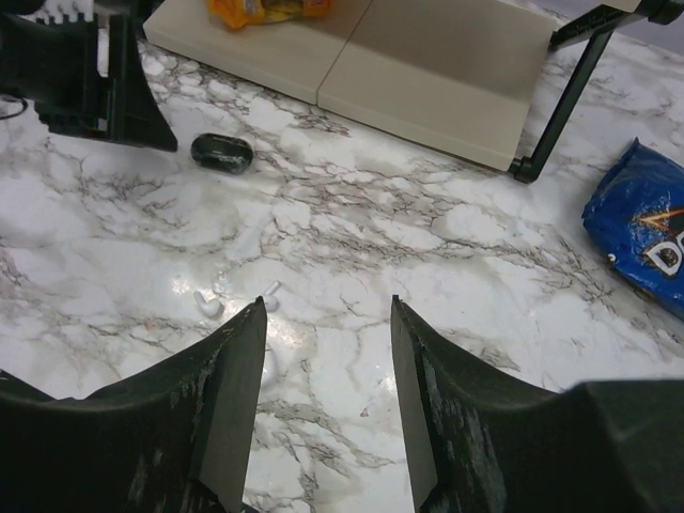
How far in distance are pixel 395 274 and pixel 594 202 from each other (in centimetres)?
20.9

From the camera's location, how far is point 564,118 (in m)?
0.432

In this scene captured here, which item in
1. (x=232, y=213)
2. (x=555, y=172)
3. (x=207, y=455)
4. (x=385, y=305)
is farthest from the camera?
(x=555, y=172)

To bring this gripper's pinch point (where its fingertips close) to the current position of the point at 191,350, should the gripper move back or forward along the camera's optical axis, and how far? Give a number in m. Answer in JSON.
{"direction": "back", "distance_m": 0.046}

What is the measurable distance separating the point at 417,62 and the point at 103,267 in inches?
16.41

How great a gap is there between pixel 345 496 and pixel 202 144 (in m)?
0.368

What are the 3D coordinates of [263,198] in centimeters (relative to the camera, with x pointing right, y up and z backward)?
(-8.8, 6.5, -45.3)

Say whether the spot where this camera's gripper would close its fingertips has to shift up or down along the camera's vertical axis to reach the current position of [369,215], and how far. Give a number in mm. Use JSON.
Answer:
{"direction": "up", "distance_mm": 66}

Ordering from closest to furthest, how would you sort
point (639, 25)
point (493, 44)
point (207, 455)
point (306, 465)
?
point (207, 455), point (306, 465), point (493, 44), point (639, 25)

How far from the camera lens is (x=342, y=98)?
0.473 m

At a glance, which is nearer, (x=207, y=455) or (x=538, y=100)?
(x=207, y=455)

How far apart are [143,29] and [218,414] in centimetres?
56.4

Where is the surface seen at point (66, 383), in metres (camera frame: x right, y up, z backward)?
(-0.252, -0.113, -0.376)

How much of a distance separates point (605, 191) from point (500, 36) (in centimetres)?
24.4

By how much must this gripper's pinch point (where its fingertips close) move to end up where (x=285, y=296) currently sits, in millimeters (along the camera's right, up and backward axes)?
(-52, -18, -266)

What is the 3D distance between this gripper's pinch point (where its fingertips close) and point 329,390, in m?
0.257

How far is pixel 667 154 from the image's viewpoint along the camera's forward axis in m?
0.500

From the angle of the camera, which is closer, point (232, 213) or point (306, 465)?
point (306, 465)

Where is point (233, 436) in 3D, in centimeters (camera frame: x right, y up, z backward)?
(-2.9, -4.6, -10.8)

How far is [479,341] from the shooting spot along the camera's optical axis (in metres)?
0.408

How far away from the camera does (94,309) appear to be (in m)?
0.401

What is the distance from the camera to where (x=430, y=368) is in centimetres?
8.9

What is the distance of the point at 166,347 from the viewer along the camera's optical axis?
1.285 ft

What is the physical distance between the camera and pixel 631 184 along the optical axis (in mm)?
421

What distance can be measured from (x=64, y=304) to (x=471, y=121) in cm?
46.1

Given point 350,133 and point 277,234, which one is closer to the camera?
point 277,234

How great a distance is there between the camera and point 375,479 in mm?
360
